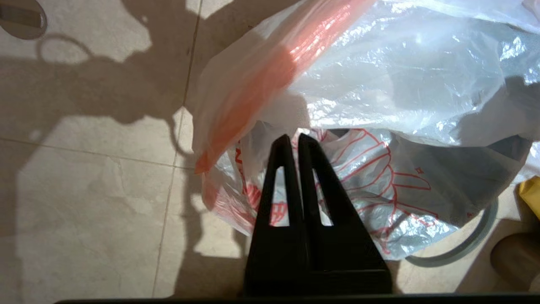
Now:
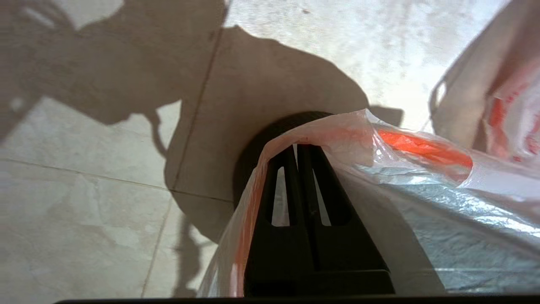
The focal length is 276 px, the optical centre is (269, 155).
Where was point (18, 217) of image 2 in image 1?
[69, 192]
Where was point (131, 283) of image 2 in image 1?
[150, 246]
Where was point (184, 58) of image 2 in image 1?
[171, 68]
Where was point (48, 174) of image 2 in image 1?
[87, 158]
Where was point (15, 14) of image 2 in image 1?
[67, 52]
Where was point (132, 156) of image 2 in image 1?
[142, 140]
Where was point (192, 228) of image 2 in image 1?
[192, 197]
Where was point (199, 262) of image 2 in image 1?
[201, 228]
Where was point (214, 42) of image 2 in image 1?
[190, 55]
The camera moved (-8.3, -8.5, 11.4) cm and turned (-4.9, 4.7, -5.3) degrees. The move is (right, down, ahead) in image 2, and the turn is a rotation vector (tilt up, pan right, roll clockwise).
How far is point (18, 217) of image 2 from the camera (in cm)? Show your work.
Match in image 1: (69, 192)
Lens distortion: small
Without the rotation = (69, 192) rotated by (4.9, -4.7, 5.3) degrees = (32, 149)
Disparity in y = 149 − 217 = -68 px
Pixels from centre = 149 − 155 = -6 px
Depth = (focal length × move down − pixels from centre × move ahead) / disparity = (276 × (-8.5) − (-6) × 11.4) / (-68) = (-2346 − (-68.4)) / (-68) = -2277.6 / (-68) = 33.5 cm
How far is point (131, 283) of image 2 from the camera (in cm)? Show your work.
Match in image 1: (150, 246)
Lens distortion: small
Without the rotation = (150, 246) rotated by (4.9, -4.7, 5.3) degrees = (118, 211)
Disparity in y = 211 − 283 = -72 px
Pixels from centre = 211 − 155 = 56 px
Depth = (focal length × move down − pixels from centre × move ahead) / disparity = (276 × (-8.5) − 56 × 11.4) / (-72) = (-2346 − 638.4) / (-72) = -2984.4 / (-72) = 41.5 cm
